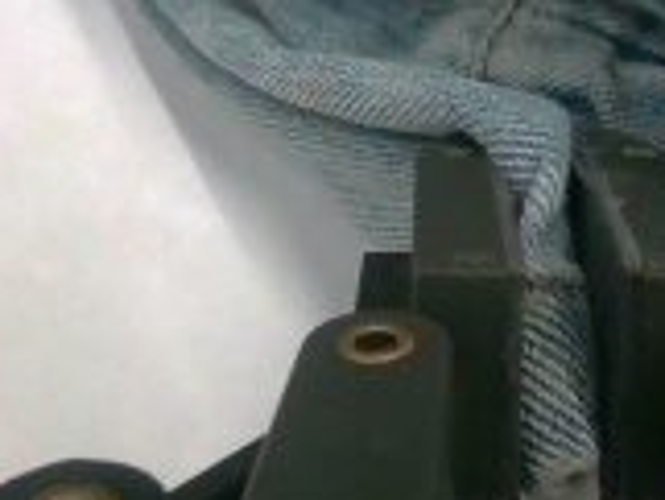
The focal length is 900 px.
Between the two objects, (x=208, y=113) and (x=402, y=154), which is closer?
(x=402, y=154)

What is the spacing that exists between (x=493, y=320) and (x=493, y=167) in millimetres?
21

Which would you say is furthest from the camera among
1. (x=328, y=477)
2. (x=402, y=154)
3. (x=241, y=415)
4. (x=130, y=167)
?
(x=130, y=167)

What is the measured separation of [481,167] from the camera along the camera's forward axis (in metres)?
0.086

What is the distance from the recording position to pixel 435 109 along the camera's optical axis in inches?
3.60

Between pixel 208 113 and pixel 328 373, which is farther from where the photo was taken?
pixel 208 113

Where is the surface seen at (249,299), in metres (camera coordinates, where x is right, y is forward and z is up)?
(-0.011, 0.130, -0.007)

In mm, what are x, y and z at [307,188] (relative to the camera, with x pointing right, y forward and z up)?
(-3, 139, 10)

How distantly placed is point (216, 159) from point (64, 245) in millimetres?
25

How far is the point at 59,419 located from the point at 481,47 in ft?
0.234

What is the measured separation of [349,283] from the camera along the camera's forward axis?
130mm

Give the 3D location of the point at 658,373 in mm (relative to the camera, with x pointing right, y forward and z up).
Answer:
(26, 70, -10)

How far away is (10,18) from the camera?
0.157 metres

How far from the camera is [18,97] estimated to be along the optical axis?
0.149 m

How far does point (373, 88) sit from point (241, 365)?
1.84 inches

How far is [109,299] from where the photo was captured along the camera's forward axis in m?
0.130

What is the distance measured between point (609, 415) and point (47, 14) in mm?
121

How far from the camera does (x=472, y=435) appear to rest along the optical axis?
0.073 m

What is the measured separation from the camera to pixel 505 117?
0.286 ft

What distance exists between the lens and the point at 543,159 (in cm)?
8.5

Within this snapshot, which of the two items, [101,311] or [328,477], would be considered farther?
[101,311]

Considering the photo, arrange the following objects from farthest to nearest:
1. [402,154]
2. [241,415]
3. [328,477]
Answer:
[241,415], [402,154], [328,477]

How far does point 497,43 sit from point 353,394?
0.052 metres
